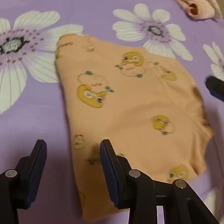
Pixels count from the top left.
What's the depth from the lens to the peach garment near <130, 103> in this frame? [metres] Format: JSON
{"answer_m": 0.183}
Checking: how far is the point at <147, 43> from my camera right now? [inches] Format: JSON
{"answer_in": 12.7}
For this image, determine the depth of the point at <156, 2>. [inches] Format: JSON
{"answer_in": 16.6}
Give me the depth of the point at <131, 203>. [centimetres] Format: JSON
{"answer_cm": 7.2}
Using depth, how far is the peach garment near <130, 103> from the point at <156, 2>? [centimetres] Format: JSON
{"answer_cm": 44.1}
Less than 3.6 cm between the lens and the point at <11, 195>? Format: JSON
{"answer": false}
